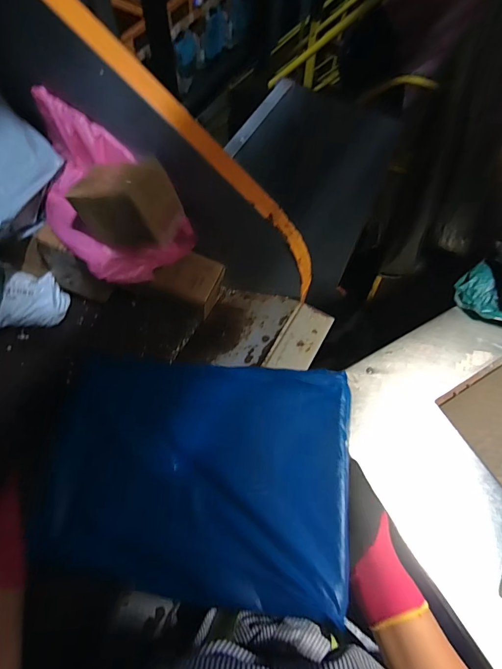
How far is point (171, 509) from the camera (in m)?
0.390
